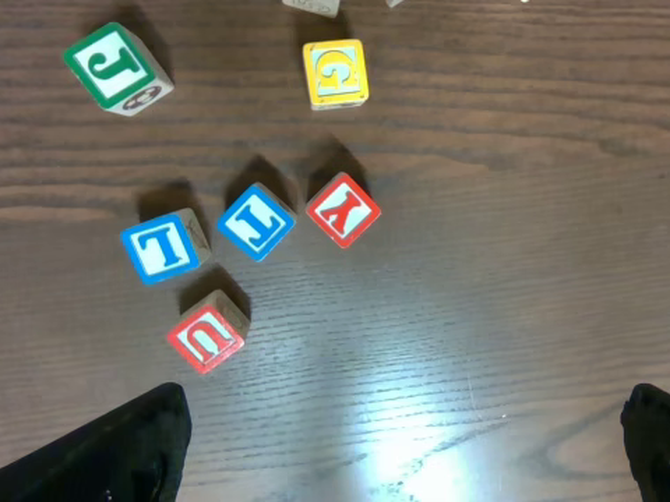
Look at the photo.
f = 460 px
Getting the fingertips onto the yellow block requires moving 3.5 cm left, 5.9 cm up and 17.8 cm forward.
